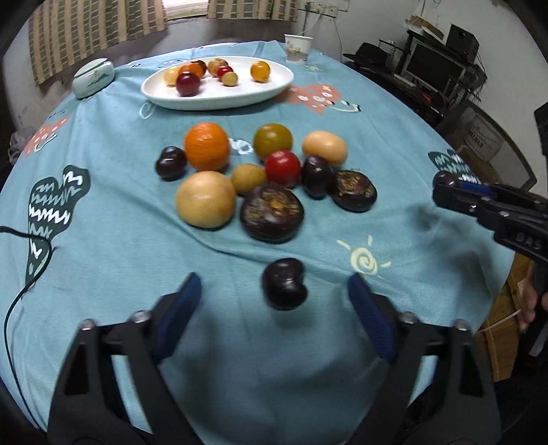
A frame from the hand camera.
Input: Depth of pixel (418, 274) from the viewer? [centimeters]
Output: 14.4cm
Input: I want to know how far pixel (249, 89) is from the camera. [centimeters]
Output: 29.7cm
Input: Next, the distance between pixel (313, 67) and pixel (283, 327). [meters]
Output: 0.537m
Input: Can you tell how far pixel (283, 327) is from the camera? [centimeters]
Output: 11.8cm
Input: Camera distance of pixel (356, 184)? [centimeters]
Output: 17.0cm
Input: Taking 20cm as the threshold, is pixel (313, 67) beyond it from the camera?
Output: yes
